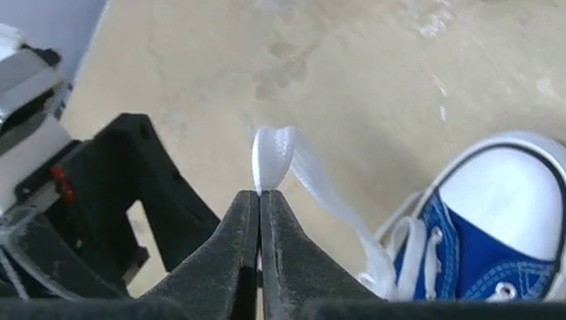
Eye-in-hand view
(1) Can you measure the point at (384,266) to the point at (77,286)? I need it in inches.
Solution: 7.4 inches
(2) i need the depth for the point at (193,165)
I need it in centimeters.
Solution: 53.1 centimeters
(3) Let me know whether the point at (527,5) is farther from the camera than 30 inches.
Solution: no
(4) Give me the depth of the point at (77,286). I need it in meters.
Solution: 0.252 meters
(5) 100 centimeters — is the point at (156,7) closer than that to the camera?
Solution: yes
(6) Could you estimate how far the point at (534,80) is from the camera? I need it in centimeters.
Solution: 32.4 centimeters
